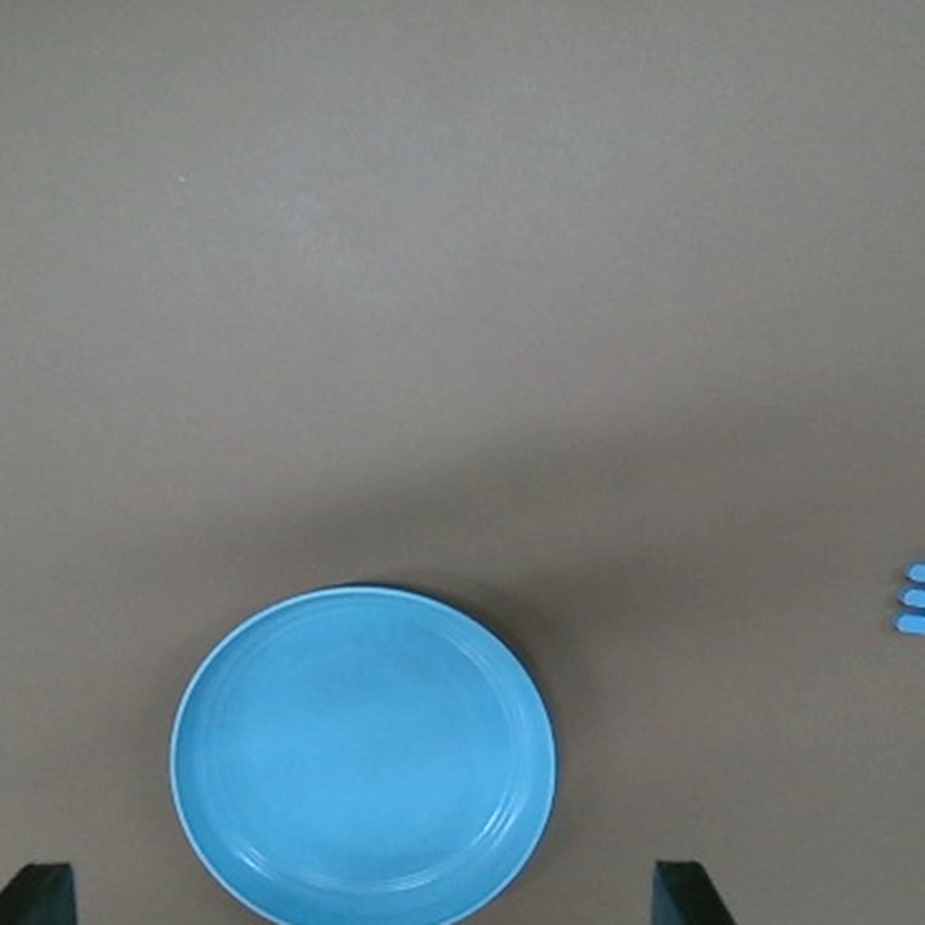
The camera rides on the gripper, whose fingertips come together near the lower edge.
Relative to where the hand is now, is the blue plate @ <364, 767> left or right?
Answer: left
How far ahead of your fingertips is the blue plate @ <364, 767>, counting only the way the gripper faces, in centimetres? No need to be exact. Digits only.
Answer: 35
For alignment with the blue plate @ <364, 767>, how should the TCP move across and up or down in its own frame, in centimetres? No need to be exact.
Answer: left 2 and down 10
